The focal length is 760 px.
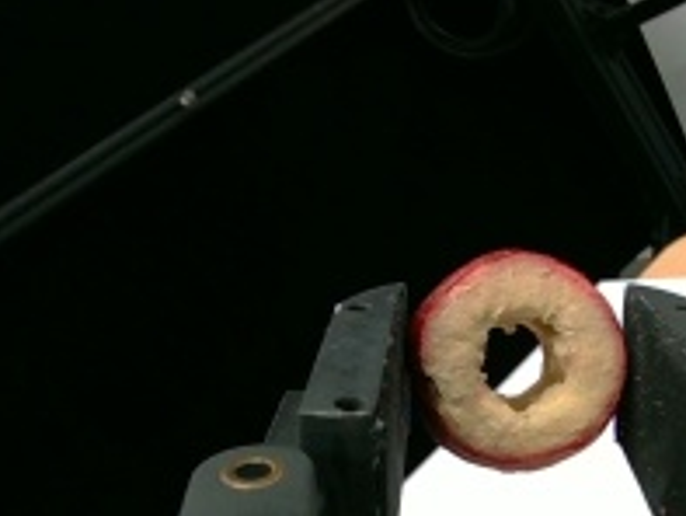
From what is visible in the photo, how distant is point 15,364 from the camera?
123.2 cm

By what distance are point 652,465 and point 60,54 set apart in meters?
1.301

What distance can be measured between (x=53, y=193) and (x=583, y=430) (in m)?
1.235

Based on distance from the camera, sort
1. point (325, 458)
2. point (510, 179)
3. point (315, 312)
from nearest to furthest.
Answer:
1. point (325, 458)
2. point (315, 312)
3. point (510, 179)

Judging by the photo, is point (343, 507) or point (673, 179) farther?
point (673, 179)

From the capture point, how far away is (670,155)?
146.5 centimetres

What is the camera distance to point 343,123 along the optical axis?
1.399m

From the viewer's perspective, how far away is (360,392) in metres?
0.078

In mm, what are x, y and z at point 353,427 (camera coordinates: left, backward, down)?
(-1, -74, 17)

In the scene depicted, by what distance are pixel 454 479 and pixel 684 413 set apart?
0.464 metres

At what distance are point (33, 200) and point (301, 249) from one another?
423mm

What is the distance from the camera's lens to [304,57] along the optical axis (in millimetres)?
1379

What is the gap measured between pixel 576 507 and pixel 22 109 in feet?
3.598

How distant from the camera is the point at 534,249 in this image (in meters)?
1.514

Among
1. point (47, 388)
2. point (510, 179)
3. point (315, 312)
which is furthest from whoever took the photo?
point (510, 179)

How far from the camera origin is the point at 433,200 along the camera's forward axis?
1446 millimetres

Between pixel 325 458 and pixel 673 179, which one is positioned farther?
pixel 673 179

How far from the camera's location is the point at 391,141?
1.426 meters

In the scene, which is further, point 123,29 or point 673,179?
point 673,179

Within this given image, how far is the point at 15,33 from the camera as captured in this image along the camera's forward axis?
123.7cm

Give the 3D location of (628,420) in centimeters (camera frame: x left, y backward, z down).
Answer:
(-4.1, -10.4, 2.3)

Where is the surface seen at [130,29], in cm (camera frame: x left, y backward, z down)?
(33.1, -128.8, -36.1)

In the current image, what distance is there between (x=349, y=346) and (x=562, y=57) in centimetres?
152.0
